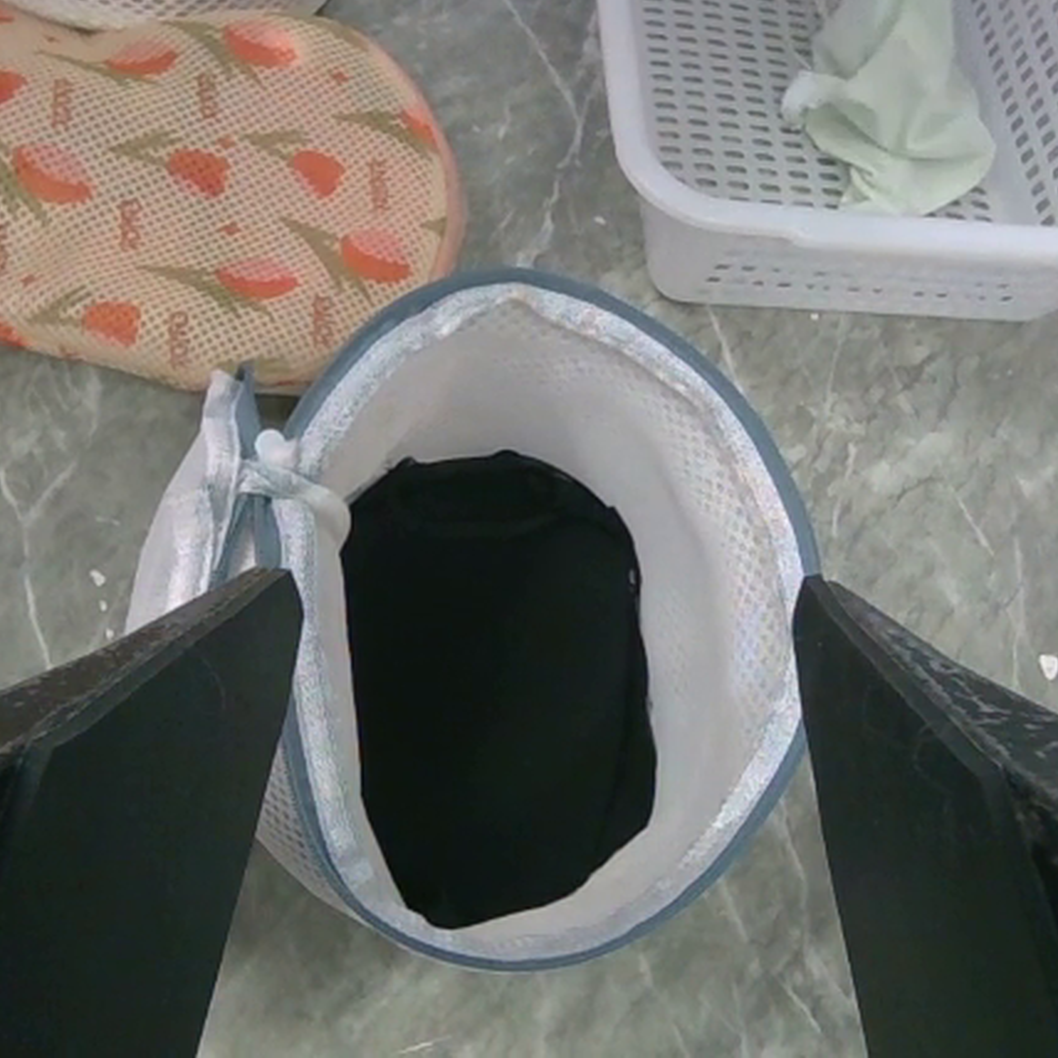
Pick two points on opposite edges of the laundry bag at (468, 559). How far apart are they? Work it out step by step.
True size: about 15.7 cm
Opposite edges: (344, 349), (676, 911)
Size in the image = sqrt((676 - 344)^2 + (911 - 349)^2) = 653 px
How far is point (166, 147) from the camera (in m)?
0.410
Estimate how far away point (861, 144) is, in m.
0.530
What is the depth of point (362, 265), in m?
0.413
